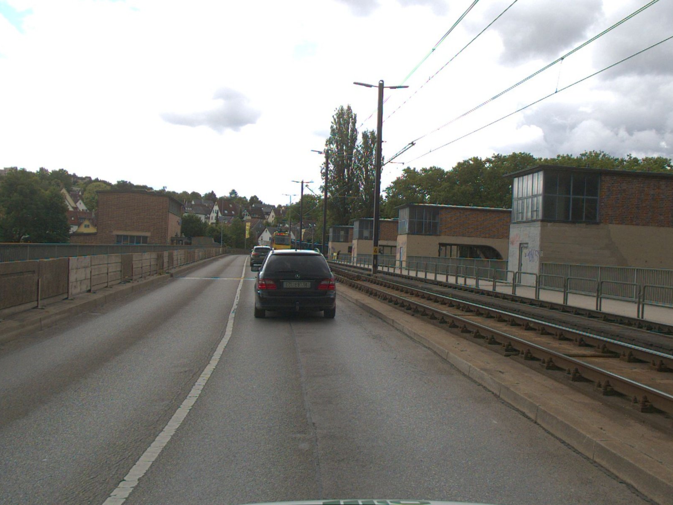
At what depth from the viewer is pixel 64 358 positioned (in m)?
9.26

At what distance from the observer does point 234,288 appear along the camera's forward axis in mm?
23782

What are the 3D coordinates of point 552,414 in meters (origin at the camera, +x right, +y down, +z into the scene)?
(1.89, 1.35, 5.92)

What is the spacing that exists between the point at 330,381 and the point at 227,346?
3022 millimetres

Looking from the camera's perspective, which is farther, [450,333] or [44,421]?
[450,333]

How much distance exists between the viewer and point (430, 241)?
58975 millimetres

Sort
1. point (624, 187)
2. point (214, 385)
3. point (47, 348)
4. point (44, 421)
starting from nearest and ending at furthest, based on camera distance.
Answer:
1. point (44, 421)
2. point (214, 385)
3. point (47, 348)
4. point (624, 187)

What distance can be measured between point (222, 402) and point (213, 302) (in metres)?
11.5

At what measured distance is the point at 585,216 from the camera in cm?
3353

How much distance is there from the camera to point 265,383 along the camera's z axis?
7.85 meters

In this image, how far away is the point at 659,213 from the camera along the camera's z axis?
32363 millimetres

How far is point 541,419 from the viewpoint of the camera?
612cm

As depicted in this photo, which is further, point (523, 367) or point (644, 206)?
point (644, 206)

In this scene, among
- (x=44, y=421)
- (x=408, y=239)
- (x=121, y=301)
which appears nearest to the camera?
(x=44, y=421)

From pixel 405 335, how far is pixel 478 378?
402 cm

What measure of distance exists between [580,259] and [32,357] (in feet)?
90.1

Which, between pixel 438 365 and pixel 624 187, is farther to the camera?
pixel 624 187

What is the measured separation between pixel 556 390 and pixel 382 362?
2753 mm

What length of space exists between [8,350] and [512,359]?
723cm

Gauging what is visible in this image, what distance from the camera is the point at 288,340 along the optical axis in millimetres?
11524

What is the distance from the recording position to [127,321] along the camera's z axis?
1364 centimetres

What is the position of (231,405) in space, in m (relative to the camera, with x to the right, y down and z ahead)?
(-1.04, 1.44, 6.75)

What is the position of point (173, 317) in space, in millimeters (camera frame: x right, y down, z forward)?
(-3463, 1320, 14449)
